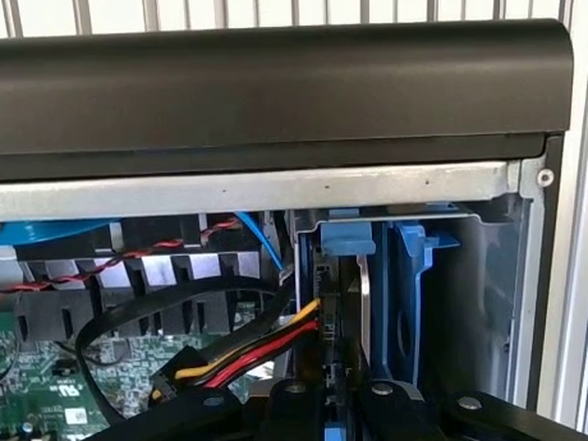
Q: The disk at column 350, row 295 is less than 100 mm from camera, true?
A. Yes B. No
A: B. No
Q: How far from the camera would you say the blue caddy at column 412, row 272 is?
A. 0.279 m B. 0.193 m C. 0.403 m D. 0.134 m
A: B. 0.193 m
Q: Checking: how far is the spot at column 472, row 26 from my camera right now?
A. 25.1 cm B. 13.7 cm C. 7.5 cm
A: B. 13.7 cm
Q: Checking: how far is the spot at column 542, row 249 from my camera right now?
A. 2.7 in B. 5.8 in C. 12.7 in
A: B. 5.8 in
